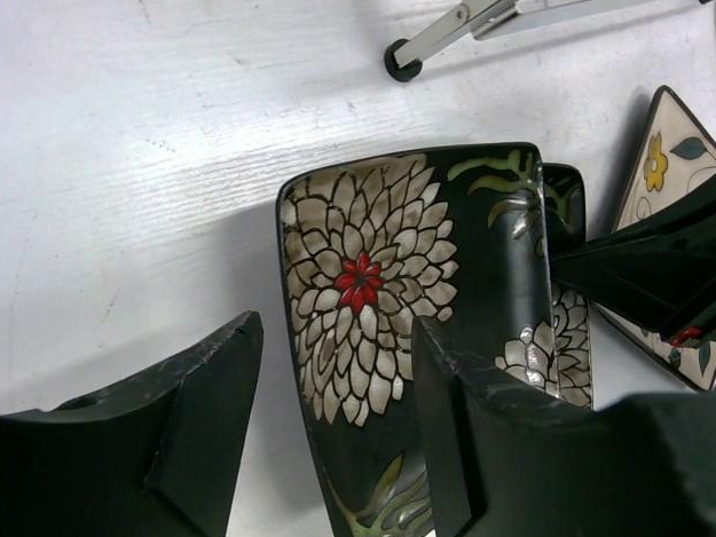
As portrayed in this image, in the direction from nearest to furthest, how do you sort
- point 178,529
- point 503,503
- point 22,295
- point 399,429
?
1. point 503,503
2. point 178,529
3. point 22,295
4. point 399,429

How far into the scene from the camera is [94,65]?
0.648 ft

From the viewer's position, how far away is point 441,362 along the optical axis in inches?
3.92

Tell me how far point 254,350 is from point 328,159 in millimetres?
144

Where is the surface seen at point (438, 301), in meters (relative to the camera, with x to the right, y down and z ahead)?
(0.045, 0.019, 0.254)

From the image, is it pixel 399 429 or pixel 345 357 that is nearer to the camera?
pixel 345 357

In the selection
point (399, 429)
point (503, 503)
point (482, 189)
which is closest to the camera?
point (503, 503)

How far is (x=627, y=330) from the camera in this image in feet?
1.191

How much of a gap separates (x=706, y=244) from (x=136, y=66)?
30.4cm

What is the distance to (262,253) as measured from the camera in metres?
0.235

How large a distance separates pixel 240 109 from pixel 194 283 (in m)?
0.091

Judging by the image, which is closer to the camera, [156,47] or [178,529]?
[178,529]

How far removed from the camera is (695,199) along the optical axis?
0.260 metres

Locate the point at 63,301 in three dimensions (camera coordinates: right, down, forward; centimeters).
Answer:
(-12.9, 1.5, 19.3)

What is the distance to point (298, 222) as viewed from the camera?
0.605ft

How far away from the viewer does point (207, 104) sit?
221 millimetres

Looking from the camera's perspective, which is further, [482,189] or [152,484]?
[482,189]

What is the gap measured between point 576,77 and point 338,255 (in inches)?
10.83

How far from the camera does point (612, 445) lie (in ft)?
0.127

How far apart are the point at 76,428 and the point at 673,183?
1.595ft

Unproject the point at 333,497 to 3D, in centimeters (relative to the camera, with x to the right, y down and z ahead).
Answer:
(-1.1, 10.5, 20.4)

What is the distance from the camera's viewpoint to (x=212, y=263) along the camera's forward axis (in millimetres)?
223

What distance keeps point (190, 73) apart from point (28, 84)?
0.222 feet
